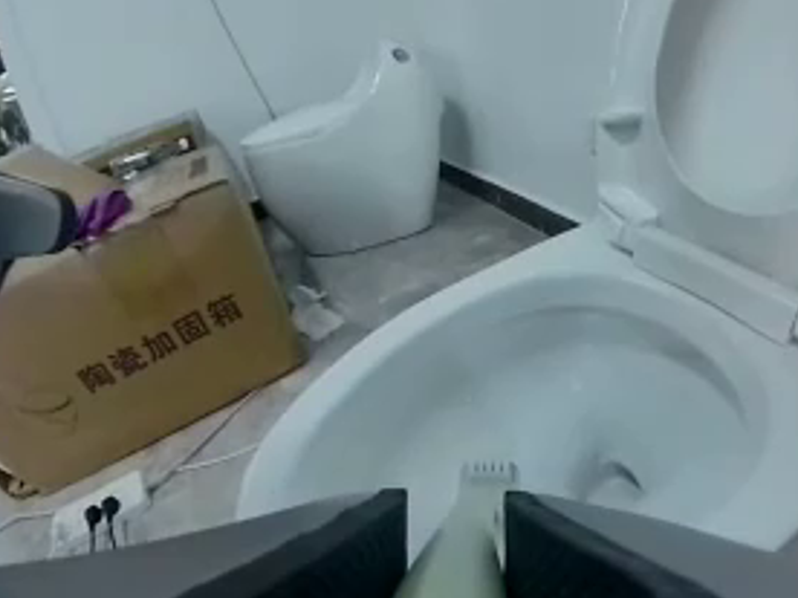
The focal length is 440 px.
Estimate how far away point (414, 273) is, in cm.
130.3
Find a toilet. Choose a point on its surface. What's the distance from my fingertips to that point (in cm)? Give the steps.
Where the fingertips would meet: pixel (433, 490), depth ≈ 10.7 cm
Toilet: pixel (345, 174), depth ≈ 128.7 cm
Forward = object depth − fingertip depth = 128.7 − 10.7 = 118.0 cm
Right of the fingertips ≈ -34.2 cm
Down from the fingertips ≈ -38.9 cm
Total distance = √(forward² + right² + down²) = √(118.0² + (-34.2)² + (-38.9)²) = 128.9 cm
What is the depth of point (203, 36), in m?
1.446
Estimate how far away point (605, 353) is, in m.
0.507
